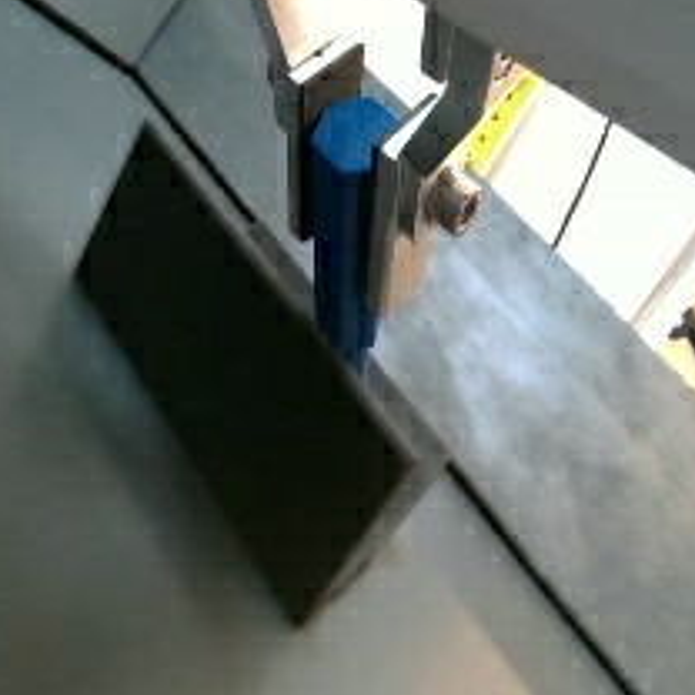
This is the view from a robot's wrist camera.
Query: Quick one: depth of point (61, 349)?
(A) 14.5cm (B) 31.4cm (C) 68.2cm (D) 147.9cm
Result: A
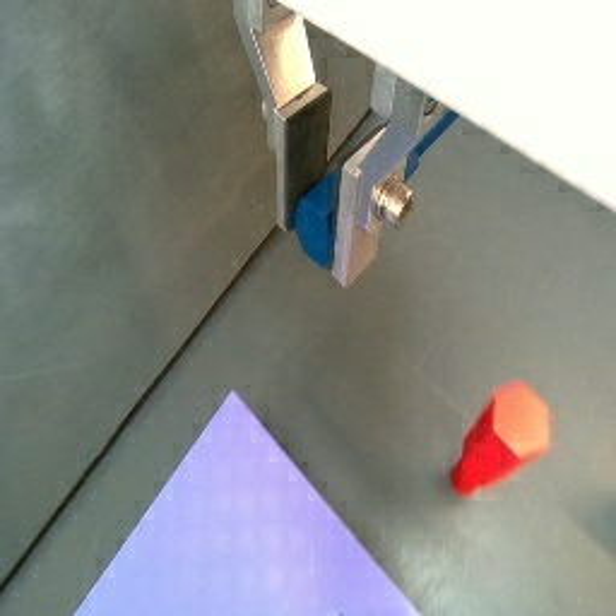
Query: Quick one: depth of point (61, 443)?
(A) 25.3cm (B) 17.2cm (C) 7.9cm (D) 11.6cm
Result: A
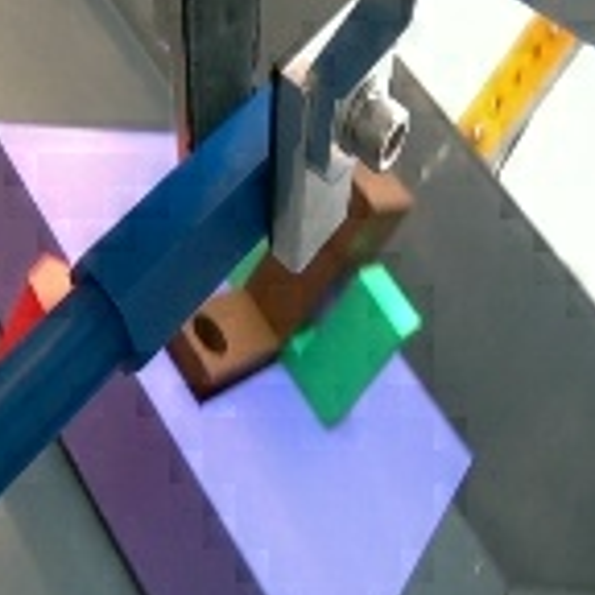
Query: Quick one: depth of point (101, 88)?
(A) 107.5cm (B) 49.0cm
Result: B
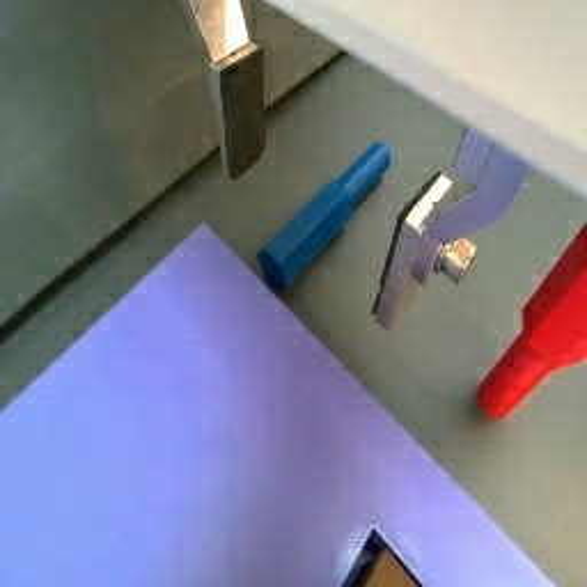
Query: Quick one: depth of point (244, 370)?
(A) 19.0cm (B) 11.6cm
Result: B
